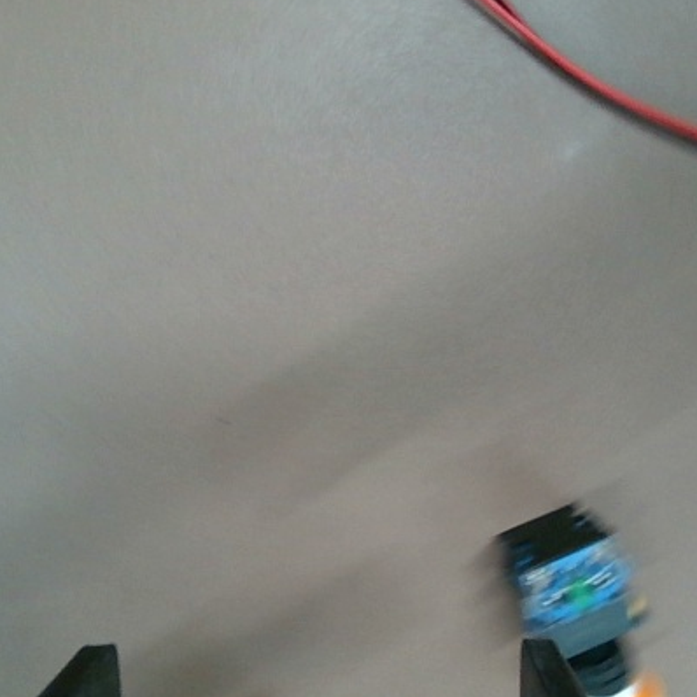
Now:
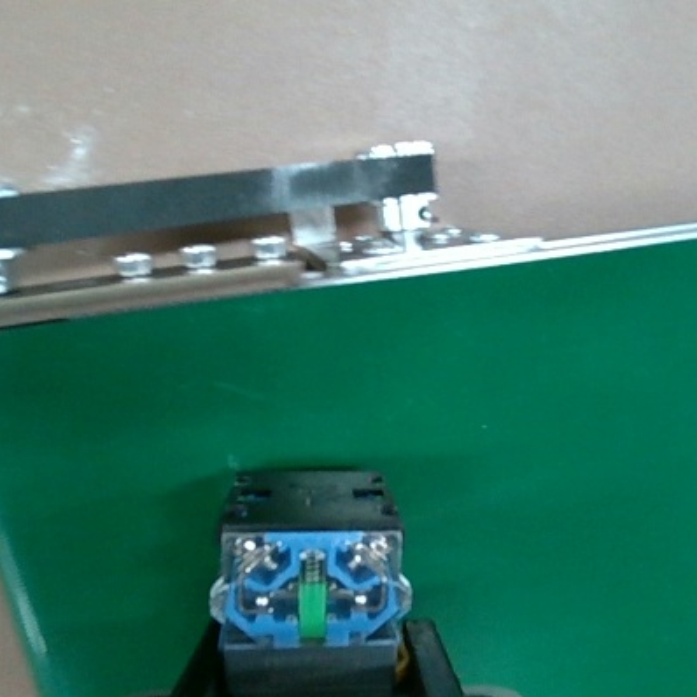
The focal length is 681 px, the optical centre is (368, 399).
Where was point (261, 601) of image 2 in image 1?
moved
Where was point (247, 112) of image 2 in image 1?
out of view
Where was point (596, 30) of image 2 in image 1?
out of view
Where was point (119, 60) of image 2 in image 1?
out of view
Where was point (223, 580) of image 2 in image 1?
moved
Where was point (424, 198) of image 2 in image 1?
out of view
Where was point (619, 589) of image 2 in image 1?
out of view
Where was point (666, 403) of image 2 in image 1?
out of view
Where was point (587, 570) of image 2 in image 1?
out of view
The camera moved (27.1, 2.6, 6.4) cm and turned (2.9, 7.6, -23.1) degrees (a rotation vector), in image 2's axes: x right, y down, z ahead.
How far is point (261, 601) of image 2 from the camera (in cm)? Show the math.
In image 1: it moved, so can't triangulate
Depth by eye ≈ 12.3 cm
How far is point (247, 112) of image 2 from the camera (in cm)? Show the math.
In image 1: out of view, so can't triangulate
Depth by eye ≈ 19.6 cm
